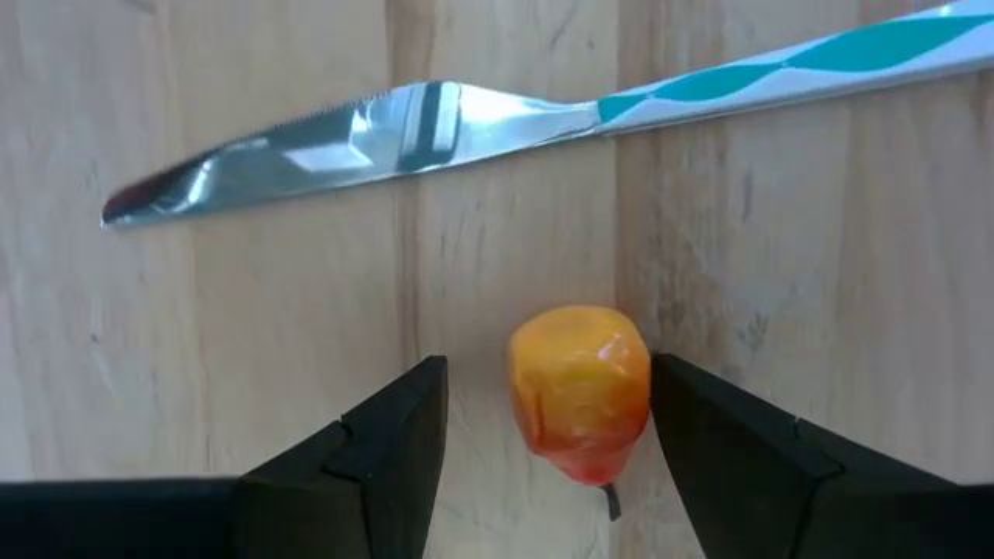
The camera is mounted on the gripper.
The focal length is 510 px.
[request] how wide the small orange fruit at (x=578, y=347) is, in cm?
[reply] Around 2.5 centimetres.
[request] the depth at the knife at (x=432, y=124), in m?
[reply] Around 0.103 metres.
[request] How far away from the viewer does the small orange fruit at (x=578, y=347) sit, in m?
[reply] Around 0.091 metres.
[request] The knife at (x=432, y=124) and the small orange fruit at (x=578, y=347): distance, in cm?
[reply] Around 5.3 centimetres.
